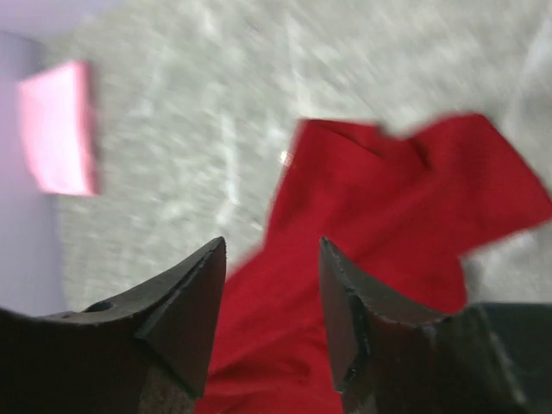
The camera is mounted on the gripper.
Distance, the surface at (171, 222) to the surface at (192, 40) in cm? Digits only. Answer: 22.4
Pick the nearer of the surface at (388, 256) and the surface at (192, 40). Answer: surface at (388, 256)
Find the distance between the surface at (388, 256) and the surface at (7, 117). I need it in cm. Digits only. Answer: 73.0
